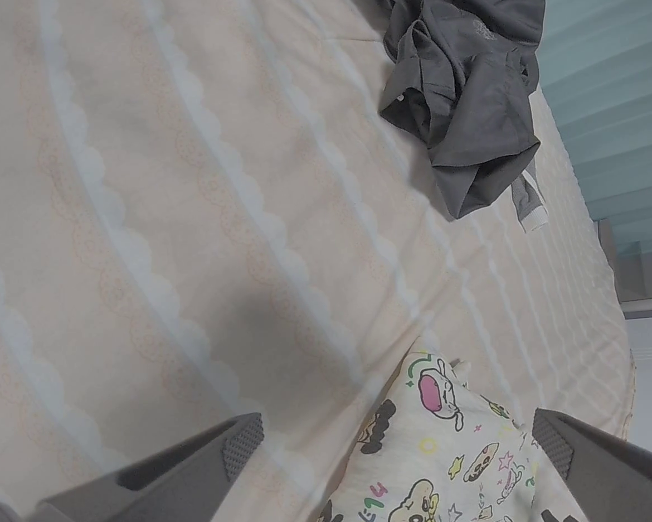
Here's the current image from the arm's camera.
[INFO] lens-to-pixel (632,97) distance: 64.4 centimeters
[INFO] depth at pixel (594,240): 77.9 centimeters
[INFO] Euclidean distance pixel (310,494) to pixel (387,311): 14.8 centimeters
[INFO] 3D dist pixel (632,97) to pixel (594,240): 64.9 centimeters
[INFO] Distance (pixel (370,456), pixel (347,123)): 25.9 centimeters
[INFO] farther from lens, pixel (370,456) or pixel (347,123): pixel (347,123)
